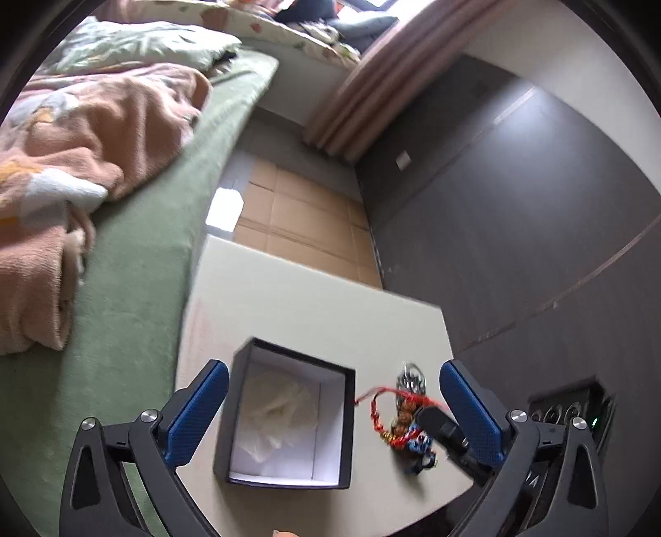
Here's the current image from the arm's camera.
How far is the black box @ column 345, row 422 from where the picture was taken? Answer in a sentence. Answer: The distance from the camera to the black box @ column 345, row 422 is 20.5 centimeters.
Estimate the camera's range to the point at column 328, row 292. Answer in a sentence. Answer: The point at column 328, row 292 appears at a camera distance of 34.1 centimeters.
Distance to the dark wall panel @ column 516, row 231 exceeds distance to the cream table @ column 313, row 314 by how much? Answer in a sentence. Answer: From the viewpoint, the dark wall panel @ column 516, row 231 is farther than the cream table @ column 313, row 314 by approximately 35.0 centimeters.
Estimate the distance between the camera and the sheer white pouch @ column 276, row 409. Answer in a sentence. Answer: Seen from the camera, the sheer white pouch @ column 276, row 409 lies at a depth of 21.8 centimeters.
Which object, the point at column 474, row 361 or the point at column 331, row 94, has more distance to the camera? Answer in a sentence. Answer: Of the point at column 474, row 361 and the point at column 331, row 94, the one sitting further away is the point at column 331, row 94.
